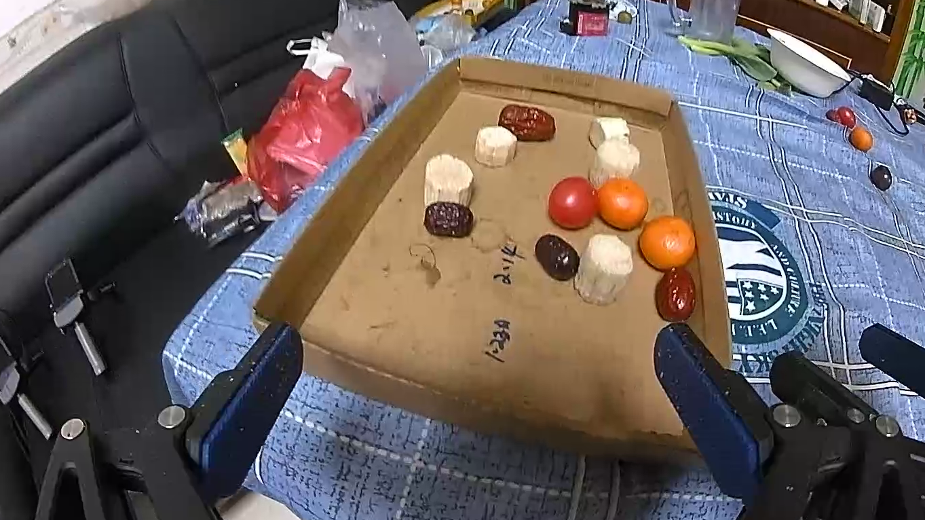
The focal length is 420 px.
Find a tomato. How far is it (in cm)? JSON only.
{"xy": [571, 202], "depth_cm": 23.7}
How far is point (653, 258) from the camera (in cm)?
22.5
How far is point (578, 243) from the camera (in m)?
0.24
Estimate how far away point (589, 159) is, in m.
0.31
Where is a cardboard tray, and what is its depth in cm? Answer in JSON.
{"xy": [360, 180], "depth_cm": 23.7}
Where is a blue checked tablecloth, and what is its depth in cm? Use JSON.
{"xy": [821, 289], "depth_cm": 21.3}
